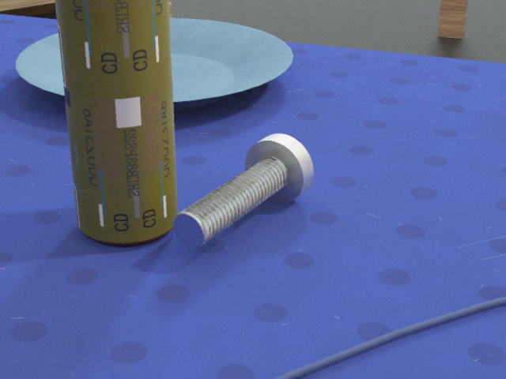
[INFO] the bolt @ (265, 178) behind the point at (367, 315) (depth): 6.9 cm
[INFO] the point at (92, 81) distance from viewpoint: 40.4 cm
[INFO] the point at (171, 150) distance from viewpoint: 43.8 cm
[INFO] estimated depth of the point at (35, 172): 52.7 cm
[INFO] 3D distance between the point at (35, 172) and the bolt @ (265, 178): 15.3 cm
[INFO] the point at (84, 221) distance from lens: 44.5 cm
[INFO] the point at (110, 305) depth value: 39.9 cm
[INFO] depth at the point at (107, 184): 42.6 cm
